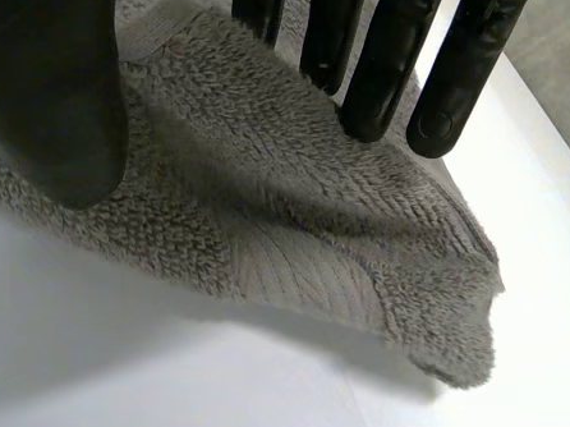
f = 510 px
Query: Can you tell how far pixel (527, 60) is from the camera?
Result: 63.1 cm
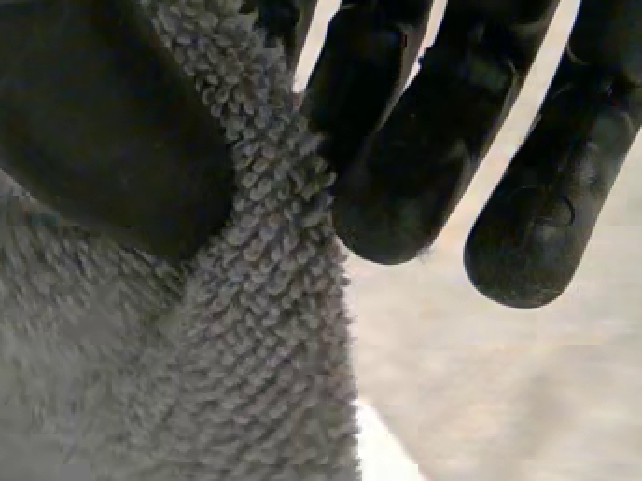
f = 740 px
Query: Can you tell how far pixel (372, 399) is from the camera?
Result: 58.6 cm
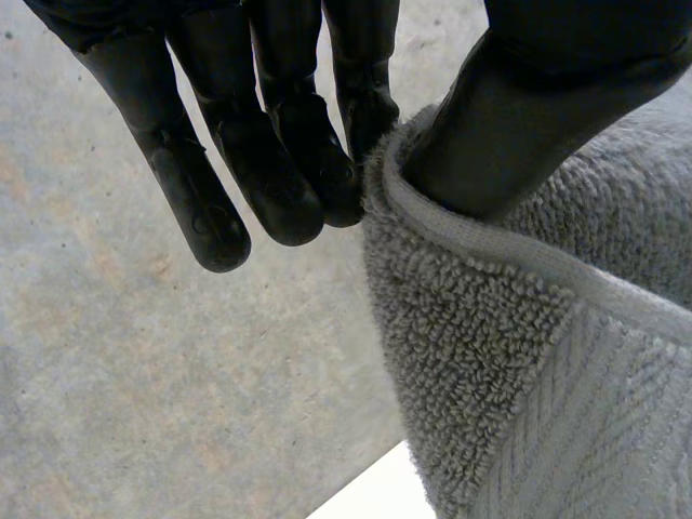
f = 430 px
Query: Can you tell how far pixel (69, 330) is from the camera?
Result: 51.4 cm
